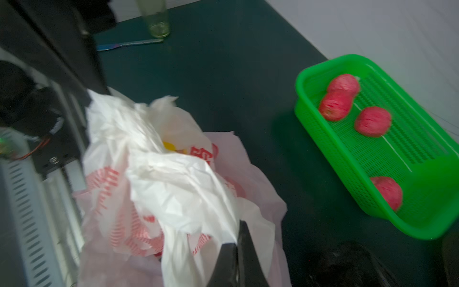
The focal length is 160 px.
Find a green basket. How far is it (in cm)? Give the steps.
Location: (415, 156)
Endpoints: (343, 181), (419, 105)
Size in the image = √((419 - 343)² + (181 - 105)²) = 107 px
Physical size ≈ 25.3 cm
Distance = focal length · physical size / size in the image = 160 · 25.3 / 107 = 37.8 cm
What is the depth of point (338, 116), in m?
0.422
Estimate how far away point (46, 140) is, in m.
0.339
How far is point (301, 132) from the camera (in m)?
0.443
